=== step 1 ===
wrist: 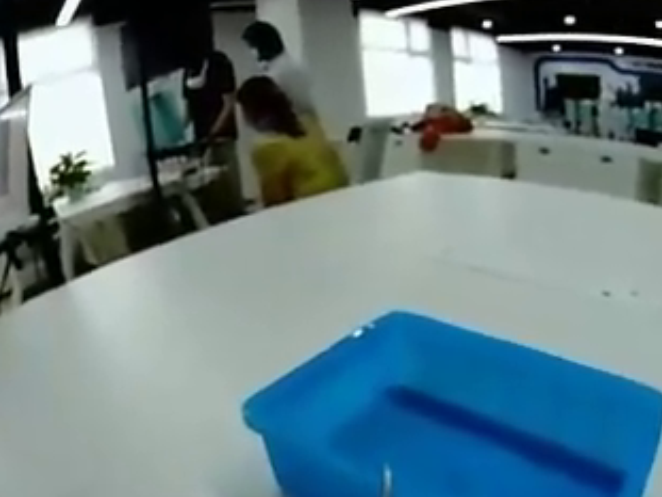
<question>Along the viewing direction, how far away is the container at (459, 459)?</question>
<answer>207 millimeters.</answer>
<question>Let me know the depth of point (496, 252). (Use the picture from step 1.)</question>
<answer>521 millimeters.</answer>
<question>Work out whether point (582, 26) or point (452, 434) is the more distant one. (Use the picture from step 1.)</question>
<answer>Point (582, 26).</answer>
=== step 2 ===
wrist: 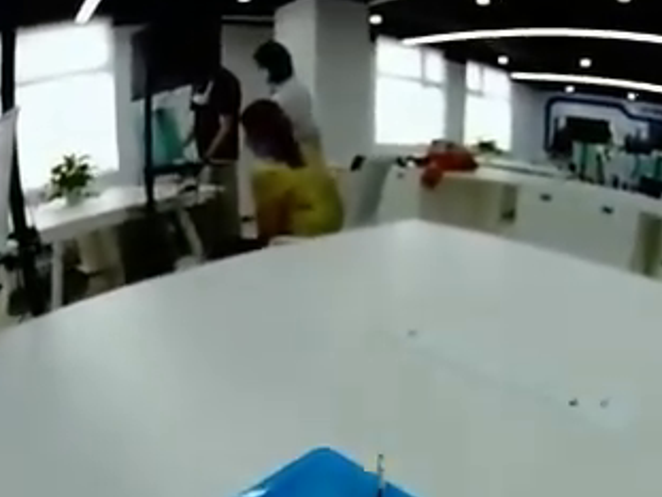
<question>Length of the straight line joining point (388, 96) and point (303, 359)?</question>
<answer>5328 millimeters.</answer>
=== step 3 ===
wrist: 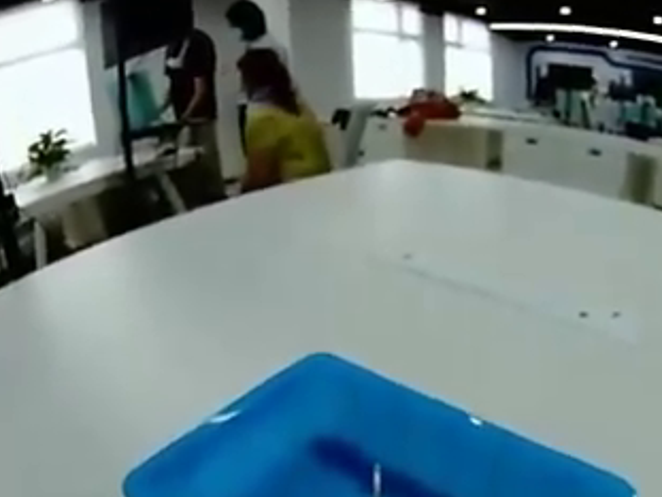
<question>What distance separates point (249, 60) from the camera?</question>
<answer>1740 millimeters.</answer>
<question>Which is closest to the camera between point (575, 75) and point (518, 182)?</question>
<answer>Point (518, 182).</answer>
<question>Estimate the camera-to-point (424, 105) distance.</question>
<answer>2984 millimeters.</answer>
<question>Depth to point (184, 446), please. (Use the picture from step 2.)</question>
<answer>316 millimeters.</answer>
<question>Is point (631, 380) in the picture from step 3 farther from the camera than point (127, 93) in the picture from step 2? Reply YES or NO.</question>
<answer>NO.</answer>
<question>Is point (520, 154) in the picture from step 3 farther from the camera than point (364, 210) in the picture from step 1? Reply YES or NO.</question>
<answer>YES.</answer>
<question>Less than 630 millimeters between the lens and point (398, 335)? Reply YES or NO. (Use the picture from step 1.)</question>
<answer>YES.</answer>
